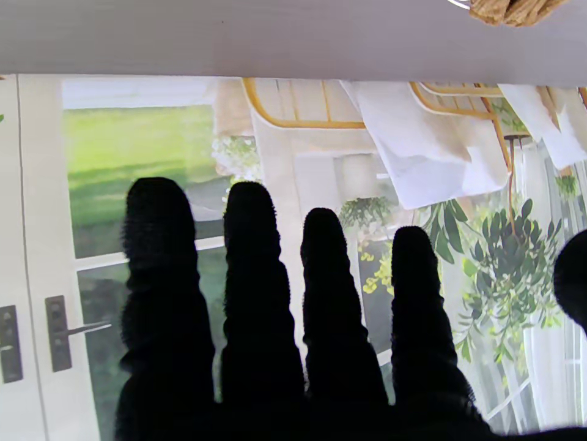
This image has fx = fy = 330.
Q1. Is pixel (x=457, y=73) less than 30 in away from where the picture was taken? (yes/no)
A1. Yes

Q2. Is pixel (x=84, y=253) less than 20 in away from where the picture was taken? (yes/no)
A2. Yes

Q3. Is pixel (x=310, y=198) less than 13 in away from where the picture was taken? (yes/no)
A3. No

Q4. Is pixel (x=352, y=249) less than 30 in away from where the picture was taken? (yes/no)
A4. Yes

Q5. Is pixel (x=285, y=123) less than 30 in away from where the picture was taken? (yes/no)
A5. Yes

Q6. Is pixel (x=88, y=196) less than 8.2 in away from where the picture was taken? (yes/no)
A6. No

